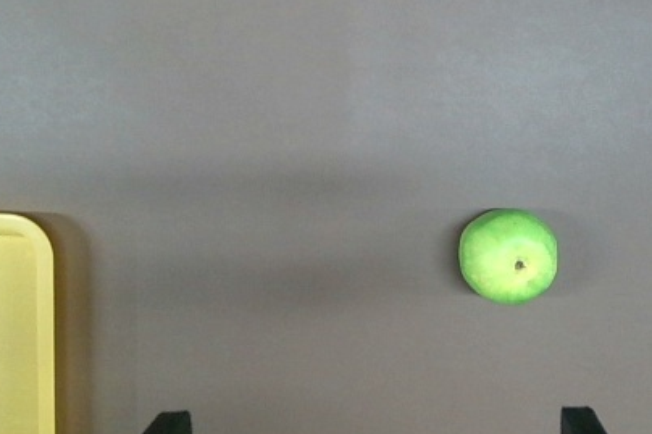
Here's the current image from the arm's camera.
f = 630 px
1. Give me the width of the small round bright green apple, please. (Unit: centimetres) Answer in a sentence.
The span of the small round bright green apple from edge to edge is 7.8 cm.
